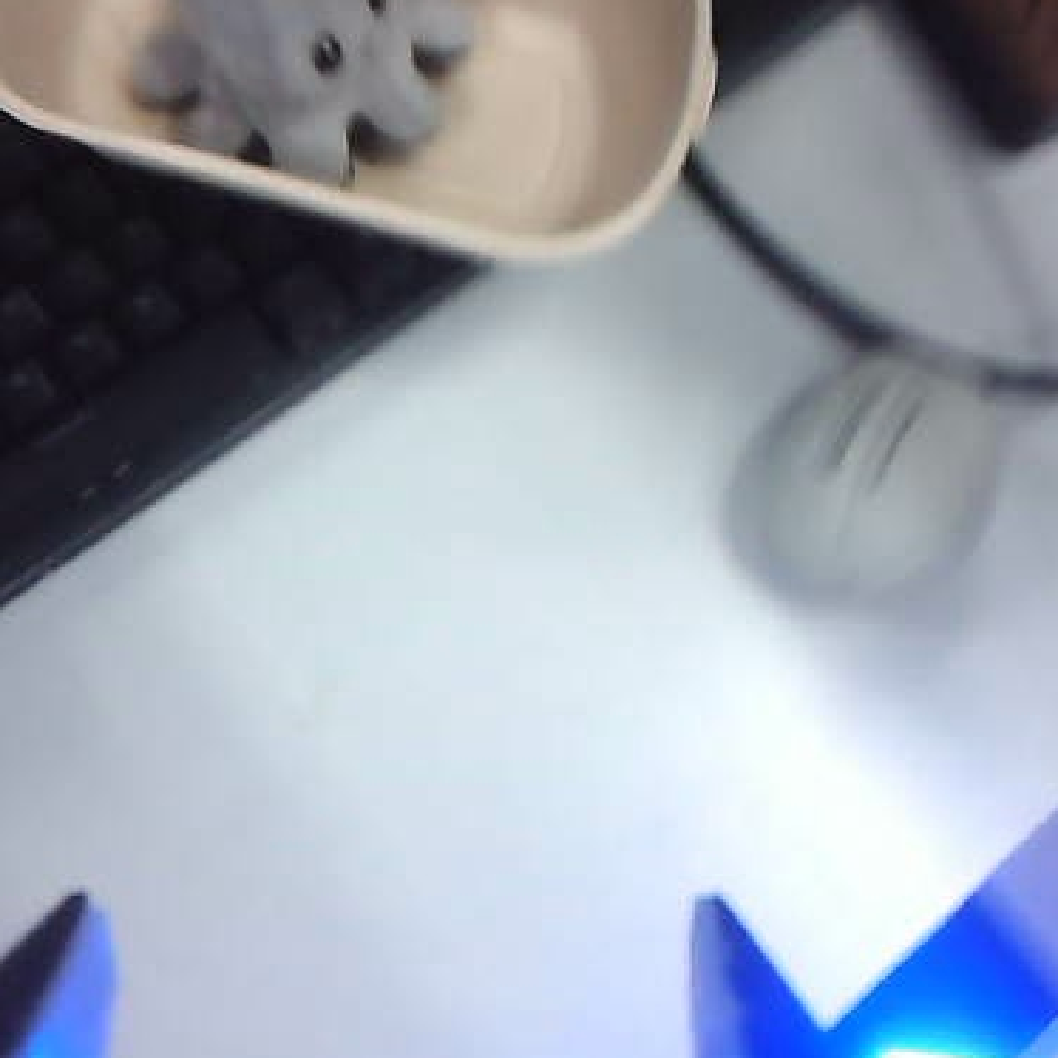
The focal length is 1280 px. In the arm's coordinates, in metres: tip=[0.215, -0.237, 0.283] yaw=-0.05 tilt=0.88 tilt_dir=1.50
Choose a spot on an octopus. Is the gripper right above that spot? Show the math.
Octopus: pixel (299, 41)
Spot straight below the gripper: (457, 914)
Gap right in the image ≈ -0.045 m
Gap up in the image ≈ 0.199 m
Image right, in the arm's axes = (cos(yaw), sin(yaw)) = (cos(-0.05), sin(-0.05)) = (0.999, -0.050)
Image up, in the arm's axes = (-sin(yaw), cos(yaw)) = (0.050, 0.999)
Move = gap right × image right + gap up × image up = -0.045 × (0.999, -0.050) + 0.199 × (0.050, 0.999) = (-0.035, 0.201) m
Goal = tip + move = (0.215, -0.237) + (-0.035, 0.201) = (0.180, -0.036) m
Length of the move = √((-0.035)² + 0.201²) = 0.204 m
Lined up (within 0.02 m)? 0.204 ≥ 0.02, so no
